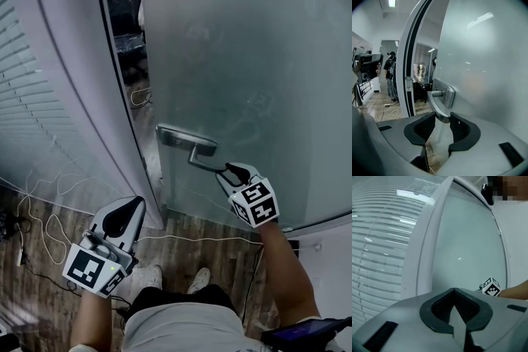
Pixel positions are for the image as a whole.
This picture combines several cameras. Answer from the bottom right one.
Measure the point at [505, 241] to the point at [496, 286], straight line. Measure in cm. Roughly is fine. Roughly 91 cm in a straight line.
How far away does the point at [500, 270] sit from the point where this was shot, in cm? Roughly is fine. Roughly 43 cm from the viewpoint.
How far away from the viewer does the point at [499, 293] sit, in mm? Around 163 mm.
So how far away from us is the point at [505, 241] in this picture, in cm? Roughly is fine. The depth is 52 cm.
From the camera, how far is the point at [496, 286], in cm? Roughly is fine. Somewhere near 17 cm.
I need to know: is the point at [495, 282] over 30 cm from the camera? nope
